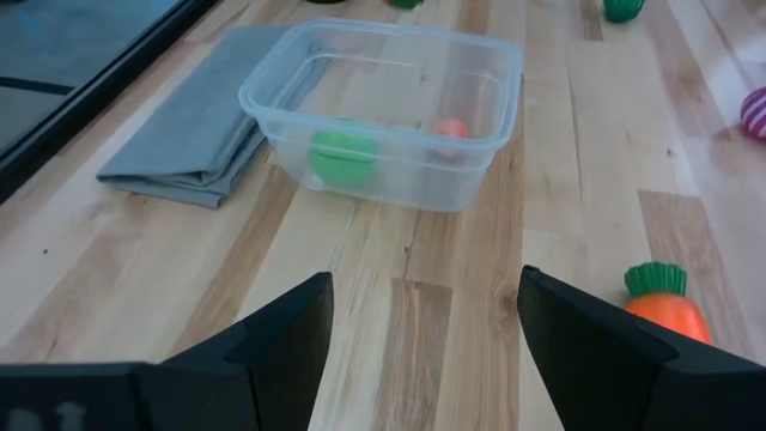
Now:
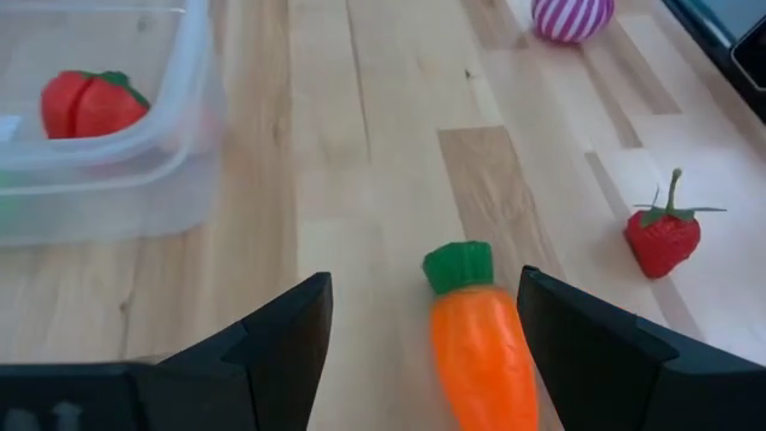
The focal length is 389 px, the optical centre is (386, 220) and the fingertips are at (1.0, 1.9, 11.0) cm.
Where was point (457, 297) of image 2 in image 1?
[655, 298]
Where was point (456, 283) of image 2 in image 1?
[655, 289]
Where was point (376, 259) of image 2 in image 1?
[579, 266]
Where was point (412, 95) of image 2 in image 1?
[618, 160]
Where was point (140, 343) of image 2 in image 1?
[415, 272]
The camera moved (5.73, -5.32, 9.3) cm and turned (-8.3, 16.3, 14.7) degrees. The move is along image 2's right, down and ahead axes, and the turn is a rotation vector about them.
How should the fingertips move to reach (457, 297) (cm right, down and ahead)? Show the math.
Same point in image 1: (655, 298)
Lens distortion: small
With the camera's turn undone = (655, 298) rotated by (8.3, -16.3, -14.7) degrees = (517, 187)
Shift in y = 187 - 297 = -110 px
Pixels from centre = 187 - 220 = -33 px
Depth = (focal length * move down - pixels from centre * move ahead) / shift = (389 * (-5.32) - (-33) * 9.3) / (-110) = (-2069.48 - (-306.9)) / (-110) = -1762.58 / (-110) = 16.0 cm
Right of the camera = (x - centre x) * depth / focal length = (457 - 386) * 16.0 / 389 = 2.9 cm
Down from the camera = (y - centre y) * depth / focal length = (297 - 220) * 16.0 / 389 = 3.2 cm
From the fingertips = (right, down, depth) - fingertips = (2.9, 3.2, 16.0) - (1.0, 1.9, 11.0) = (1.9, 1.3, 5.0) cm
Between the fingers? no
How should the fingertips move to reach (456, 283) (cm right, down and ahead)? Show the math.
Same point in image 1: (655, 289)
Lens distortion: small
With the camera's turn undone = (655, 289) rotated by (8.3, -16.3, -14.7) degrees = (516, 179)
Shift in y = 179 - 283 = -104 px
Pixels from centre = 179 - 220 = -41 px
Depth = (focal length * move down - pixels from centre * move ahead) / shift = (389 * (-5.32) - (-41) * 9.3) / (-104) = (-2069.48 - (-381.3)) / (-104) = -1688.18 / (-104) = 16.2 cm
Right of the camera = (x - centre x) * depth / focal length = (456 - 386) * 16.2 / 389 = 2.9 cm
Down from the camera = (y - centre y) * depth / focal length = (283 - 220) * 16.2 / 389 = 2.6 cm
From the fingertips = (right, down, depth) - fingertips = (2.9, 2.6, 16.2) - (1.0, 1.9, 11.0) = (1.9, 0.7, 5.2) cm
Between the fingers? no
